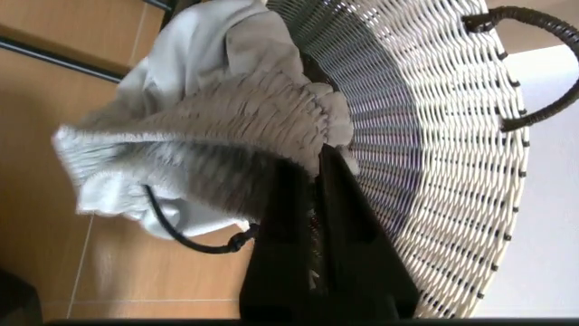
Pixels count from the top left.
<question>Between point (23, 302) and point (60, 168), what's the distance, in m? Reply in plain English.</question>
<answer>Going straight from point (23, 302) to point (60, 168) covers 0.22 m.</answer>
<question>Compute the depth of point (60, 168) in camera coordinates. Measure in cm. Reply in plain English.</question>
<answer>From the lens, point (60, 168) is about 50 cm away.</answer>
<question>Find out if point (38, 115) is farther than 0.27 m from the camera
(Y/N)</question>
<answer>Y</answer>
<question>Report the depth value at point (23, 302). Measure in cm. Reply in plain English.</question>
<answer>The camera sees point (23, 302) at a depth of 46 cm.</answer>
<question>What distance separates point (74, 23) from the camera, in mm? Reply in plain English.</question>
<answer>Point (74, 23) has a depth from the camera of 467 mm.</answer>
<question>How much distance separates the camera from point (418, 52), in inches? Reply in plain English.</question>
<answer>Point (418, 52) appears at a camera distance of 16 in.</answer>
